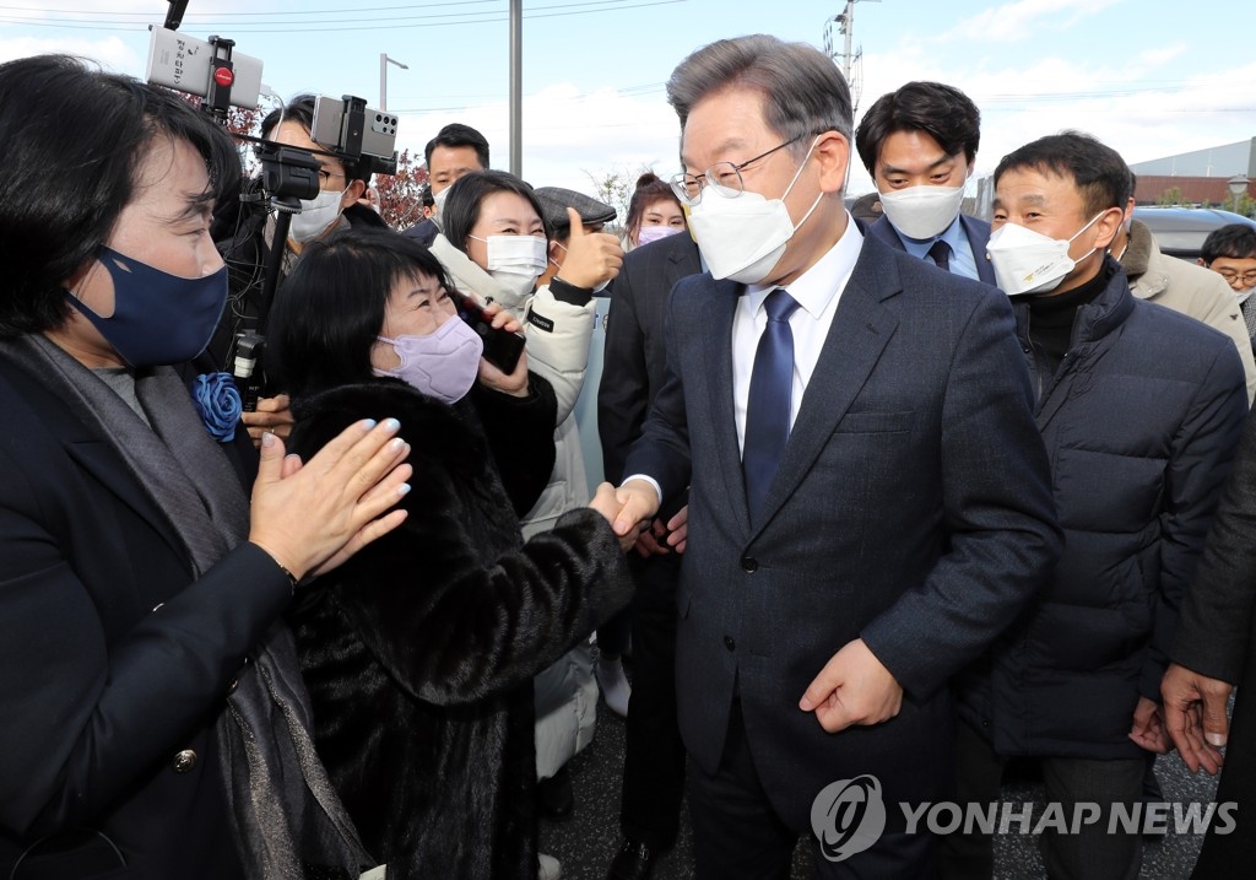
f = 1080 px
how wide would u say the smartphone at column 339, row 134 is
Answer in m. Use a full sentence.
The smartphone at column 339, row 134 is approximately 0.08 metres in width.
How long is the eyeglasses at column 719, row 177 from one end to the other? Answer in m. Use a full sentence.
The real-world length of the eyeglasses at column 719, row 177 comes to approximately 0.15 metres.
Not the pixel distance, the real one: how far is the white face mask at column 745, row 230 from the purple face mask at column 438, row 360? Answer in m. Use a full sentence.
A string stretched from the white face mask at column 745, row 230 to the purple face mask at column 438, row 360 would measure 0.38 metres.
In terms of distance to the camera, which is greater: the flat cap at column 572, row 200 or the white face mask at column 745, row 230? Use a full sentence.
In terms of distance to the camera, between the flat cap at column 572, row 200 and the white face mask at column 745, row 230 the larger belongs to the flat cap.
Do you think the smartphone at column 339, row 134 or the eyeglasses at column 719, row 177 is closer to the camera? Use a full sentence.
Looking at the smartphone at column 339, row 134 and the eyeglasses at column 719, row 177, the camera sits closer to the eyeglasses.
How far are the smartphone at column 339, row 134 and the man's white face mask at column 1032, row 258 from each other? Answer in m. Use a full sentence.
Taking depth into account, the smartphone at column 339, row 134 and the man's white face mask at column 1032, row 258 are 1.14 metres apart.
